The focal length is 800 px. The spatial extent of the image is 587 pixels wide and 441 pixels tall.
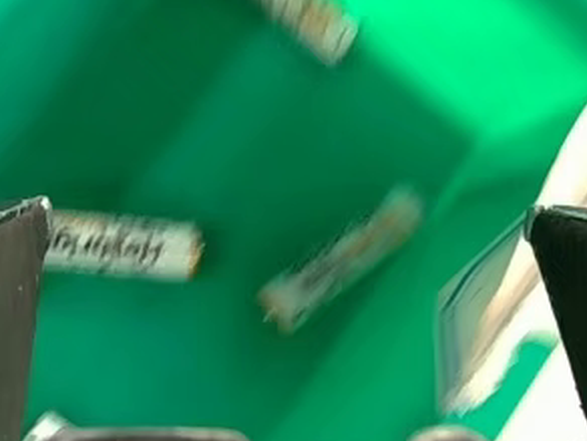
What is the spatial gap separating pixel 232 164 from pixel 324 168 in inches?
0.94

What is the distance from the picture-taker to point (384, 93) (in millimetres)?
211

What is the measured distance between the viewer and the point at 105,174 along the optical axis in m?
0.195

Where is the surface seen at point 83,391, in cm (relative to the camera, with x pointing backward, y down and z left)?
(-18.9, 4.1, 5.1)

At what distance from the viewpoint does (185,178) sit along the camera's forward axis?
0.199 metres

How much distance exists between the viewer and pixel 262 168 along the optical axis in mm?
203

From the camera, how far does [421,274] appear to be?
199 mm

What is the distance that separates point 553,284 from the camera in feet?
0.335

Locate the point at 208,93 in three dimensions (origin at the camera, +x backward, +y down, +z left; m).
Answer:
(-0.202, -0.033, 0.022)

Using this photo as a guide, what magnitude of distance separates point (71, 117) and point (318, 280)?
0.074m

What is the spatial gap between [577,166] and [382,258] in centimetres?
7.1

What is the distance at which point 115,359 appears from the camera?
0.627ft

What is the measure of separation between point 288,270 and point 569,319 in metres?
0.110

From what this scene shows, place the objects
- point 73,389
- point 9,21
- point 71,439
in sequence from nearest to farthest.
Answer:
1. point 71,439
2. point 9,21
3. point 73,389

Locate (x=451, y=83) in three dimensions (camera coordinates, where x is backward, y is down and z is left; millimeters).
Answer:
(-204, -35, -40)

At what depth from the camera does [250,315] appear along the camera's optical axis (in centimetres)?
19.9

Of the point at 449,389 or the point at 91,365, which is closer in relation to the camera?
the point at 449,389

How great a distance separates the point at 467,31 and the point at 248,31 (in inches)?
2.24

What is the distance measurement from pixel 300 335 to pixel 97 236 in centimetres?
5.6

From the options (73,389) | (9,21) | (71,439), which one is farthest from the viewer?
(73,389)

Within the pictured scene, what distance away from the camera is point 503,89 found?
0.630 ft

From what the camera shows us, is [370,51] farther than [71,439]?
Yes

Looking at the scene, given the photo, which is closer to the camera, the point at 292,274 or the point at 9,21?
the point at 9,21
